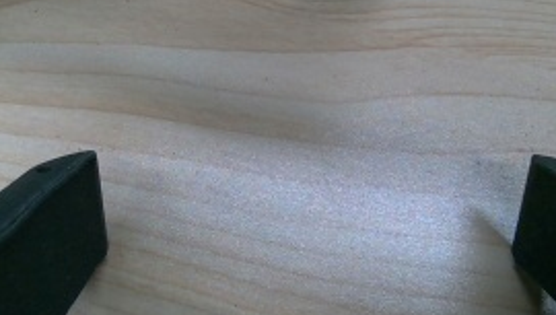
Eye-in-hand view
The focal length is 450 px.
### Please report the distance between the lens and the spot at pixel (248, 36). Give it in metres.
0.153 metres

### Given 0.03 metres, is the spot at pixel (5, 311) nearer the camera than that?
no

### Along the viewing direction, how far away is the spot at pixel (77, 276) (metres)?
0.083 metres

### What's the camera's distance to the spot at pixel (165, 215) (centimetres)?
12.8 centimetres

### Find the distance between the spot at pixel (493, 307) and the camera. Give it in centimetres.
11.8 centimetres

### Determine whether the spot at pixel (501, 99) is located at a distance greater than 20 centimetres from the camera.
no

